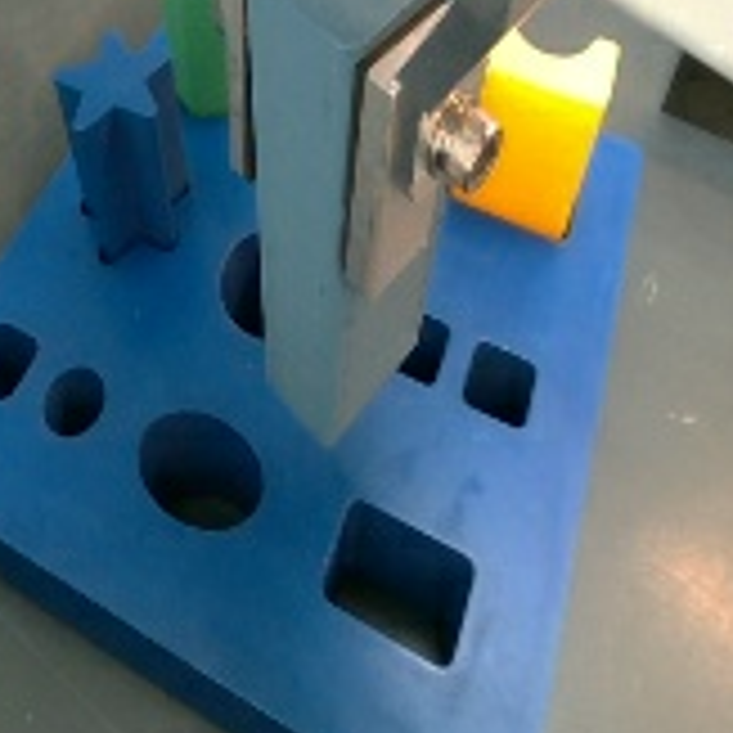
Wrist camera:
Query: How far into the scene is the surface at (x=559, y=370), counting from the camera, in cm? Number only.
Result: 26.6
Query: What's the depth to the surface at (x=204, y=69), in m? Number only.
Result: 0.297
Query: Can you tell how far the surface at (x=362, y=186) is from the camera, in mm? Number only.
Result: 135
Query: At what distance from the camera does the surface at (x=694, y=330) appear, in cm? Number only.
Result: 34.4
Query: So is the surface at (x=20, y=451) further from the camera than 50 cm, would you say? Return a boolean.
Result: false
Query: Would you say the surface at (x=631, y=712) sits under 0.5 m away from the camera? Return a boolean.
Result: true
